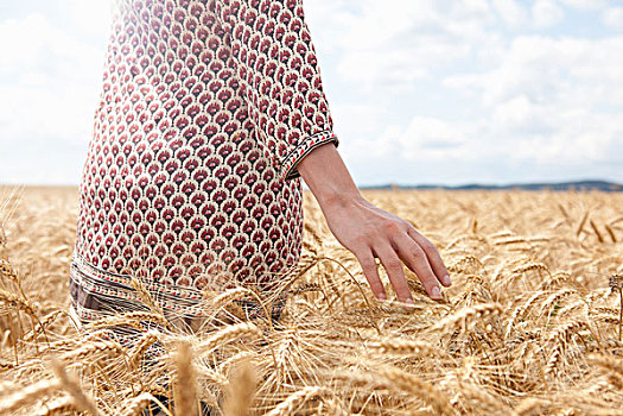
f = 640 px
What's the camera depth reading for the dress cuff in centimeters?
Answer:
79
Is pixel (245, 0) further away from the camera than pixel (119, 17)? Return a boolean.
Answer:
False
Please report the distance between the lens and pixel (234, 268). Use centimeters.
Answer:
92
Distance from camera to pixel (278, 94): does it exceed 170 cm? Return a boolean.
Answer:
False
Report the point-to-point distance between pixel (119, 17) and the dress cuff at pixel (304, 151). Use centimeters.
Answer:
40
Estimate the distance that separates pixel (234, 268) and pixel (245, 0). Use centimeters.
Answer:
37
